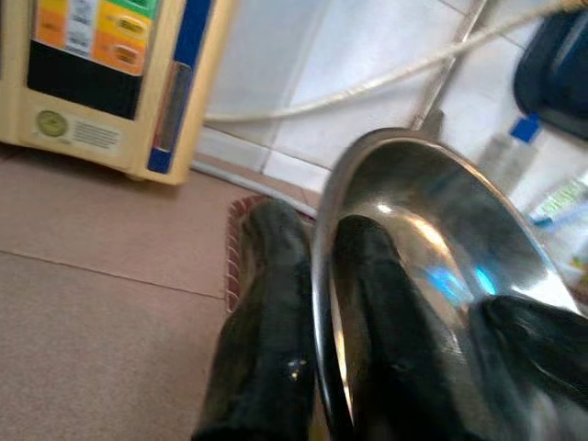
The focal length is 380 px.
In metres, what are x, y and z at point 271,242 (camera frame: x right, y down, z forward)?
(-0.005, 0.004, 0.082)

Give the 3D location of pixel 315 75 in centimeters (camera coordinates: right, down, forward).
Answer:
(2.4, -17.9, 44.9)

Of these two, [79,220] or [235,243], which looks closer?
[79,220]

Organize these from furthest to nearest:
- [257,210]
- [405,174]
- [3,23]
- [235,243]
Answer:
[235,243] > [3,23] > [405,174] > [257,210]

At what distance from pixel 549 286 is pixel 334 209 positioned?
0.153 m

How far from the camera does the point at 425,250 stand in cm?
17.7

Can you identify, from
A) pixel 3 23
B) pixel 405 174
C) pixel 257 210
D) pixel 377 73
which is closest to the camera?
pixel 257 210

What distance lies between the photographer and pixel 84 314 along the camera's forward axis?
191 millimetres

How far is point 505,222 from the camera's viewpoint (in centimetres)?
18.6

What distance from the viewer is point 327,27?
0.427m

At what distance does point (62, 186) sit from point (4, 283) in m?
0.114

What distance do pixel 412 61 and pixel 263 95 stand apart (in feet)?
0.636

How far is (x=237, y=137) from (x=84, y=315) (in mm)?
315

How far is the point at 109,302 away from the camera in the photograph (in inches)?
8.10

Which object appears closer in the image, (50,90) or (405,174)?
(405,174)

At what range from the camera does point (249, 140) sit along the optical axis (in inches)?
18.46

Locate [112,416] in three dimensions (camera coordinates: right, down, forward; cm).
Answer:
(-7.6, 8.1, 15.4)

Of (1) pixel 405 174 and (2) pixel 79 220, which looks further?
(2) pixel 79 220

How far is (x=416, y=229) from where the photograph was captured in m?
0.177

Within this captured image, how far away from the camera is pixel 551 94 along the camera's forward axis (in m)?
0.487

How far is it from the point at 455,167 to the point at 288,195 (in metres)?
0.306

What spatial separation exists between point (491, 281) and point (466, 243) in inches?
0.96

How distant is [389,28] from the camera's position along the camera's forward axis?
1.445 ft
